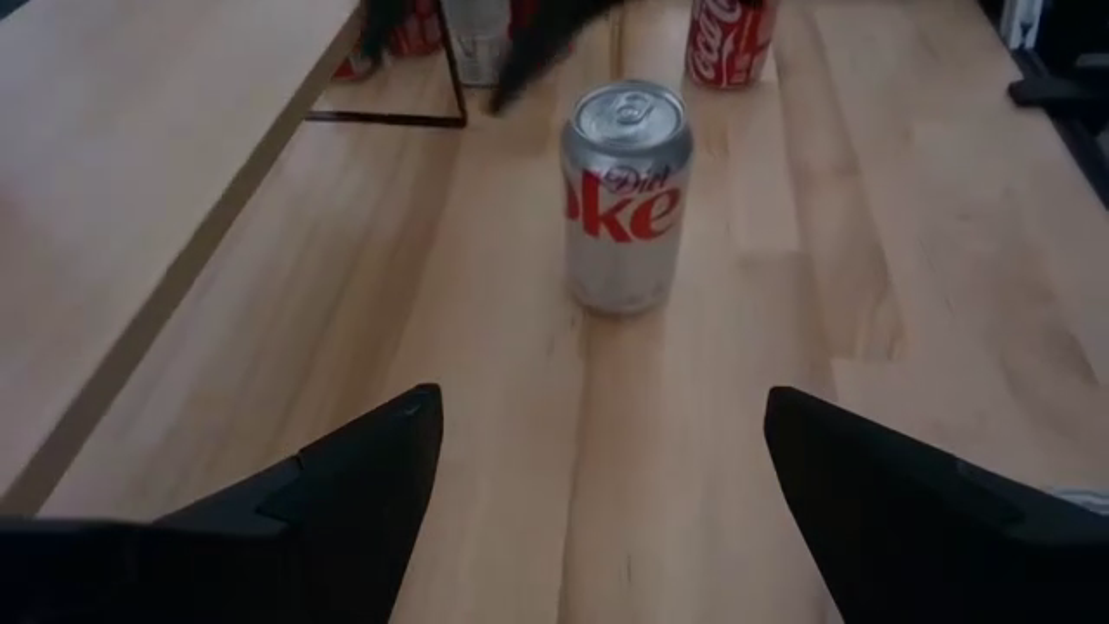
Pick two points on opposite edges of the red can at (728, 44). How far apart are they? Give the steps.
Actual span: about 6.1 cm
Edges: (688, 44), (768, 44)
Span in the image = 768 - 688 = 80 px
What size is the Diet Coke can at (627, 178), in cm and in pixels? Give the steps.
Actual span: about 12.6 cm
Edges: (627, 82), (627, 312)
Span in the image = 312 - 82 = 230 px
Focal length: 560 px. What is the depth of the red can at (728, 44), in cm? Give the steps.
Depth = focal length * actual span / span in the image = 560 * 6.1 / 80 = 42.7 cm
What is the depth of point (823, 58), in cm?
48.1
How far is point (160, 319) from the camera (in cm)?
18.7
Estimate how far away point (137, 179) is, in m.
0.217
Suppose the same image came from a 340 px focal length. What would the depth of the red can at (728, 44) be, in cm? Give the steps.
Depth = focal length * actual span / span in the image = 340 * 6.1 / 80 = 25.9 cm
